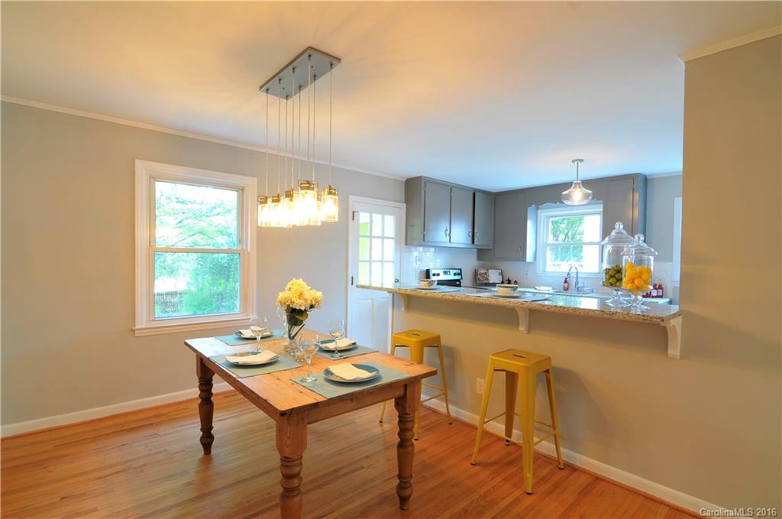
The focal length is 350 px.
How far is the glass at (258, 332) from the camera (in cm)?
212.2
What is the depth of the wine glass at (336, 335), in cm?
205.7
